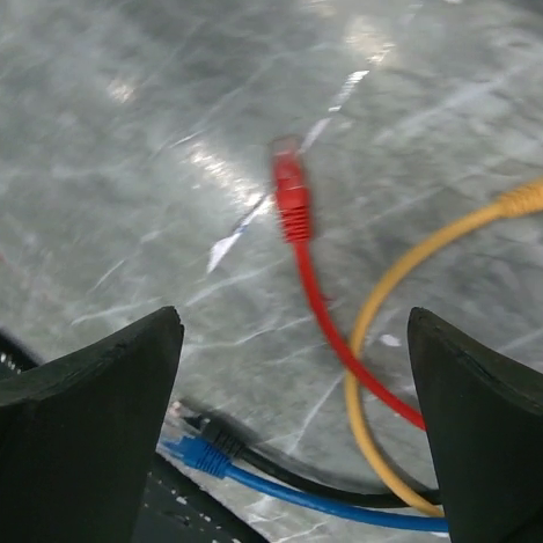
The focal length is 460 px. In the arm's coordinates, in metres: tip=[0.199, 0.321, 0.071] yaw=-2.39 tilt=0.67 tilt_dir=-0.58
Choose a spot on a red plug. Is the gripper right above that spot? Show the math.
Red plug: at (293, 195)
Going straight down, the gripper lands at: (321, 274)
Offset right in the picture ≈ -0.010 m
Offset up in the picture ≈ 0.036 m
Picture right, in the arm's axes = (cos(yaw), sin(yaw)) = (cos(-2.39), sin(-2.39)) = (-0.731, -0.683)
Picture up, in the arm's axes = (-sin(yaw), cos(yaw)) = (0.683, -0.731)
Move = offset right × picture right + offset up × picture up = -0.010 × (-0.731, -0.683) + 0.036 × (0.683, -0.731) = (0.032, -0.019) m
Goal = tip + move = (0.199, 0.321) + (0.032, -0.019) = (0.231, 0.302) m
Distance to move = √(0.032² + (-0.019)²) = 0.037 m
Lined up (within 0.02 m)? 0.037 ≥ 0.02, so no
